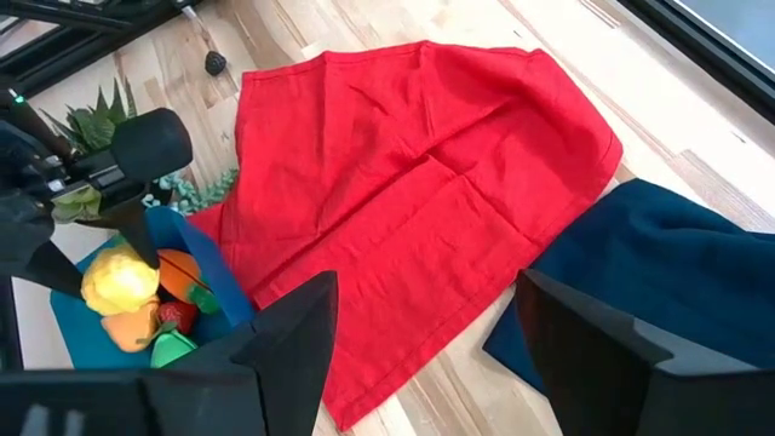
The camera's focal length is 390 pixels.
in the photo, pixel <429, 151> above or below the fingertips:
above
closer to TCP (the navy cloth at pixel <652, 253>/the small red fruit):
navy cloth
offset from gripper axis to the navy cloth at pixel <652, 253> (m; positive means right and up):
[0.189, -0.077]
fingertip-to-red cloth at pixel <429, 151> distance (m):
0.290
